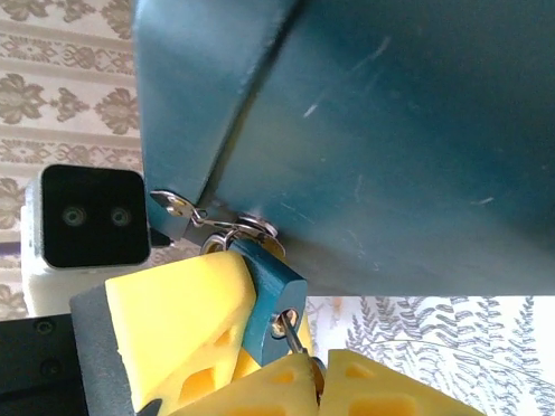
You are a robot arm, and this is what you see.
The camera sees the tiny blue padlock at (275, 289) at a depth of 103 millimetres.
Along the optical axis, the surface at (16, 336) is offset behind the surface at (291, 318) by 33 millimetres.
The thin metal key at (295, 338) has a depth from the camera of 113 millimetres.
The z-distance from the camera to the surface at (542, 340) is 140 millimetres.
The distance between the lens and the surface at (88, 302) is 129 millimetres.
From the camera's viewpoint, the closer of the surface at (394, 399) and the surface at (68, 337) is the surface at (394, 399).
In this image, the depth of the surface at (538, 374) is roughly 141 millimetres.
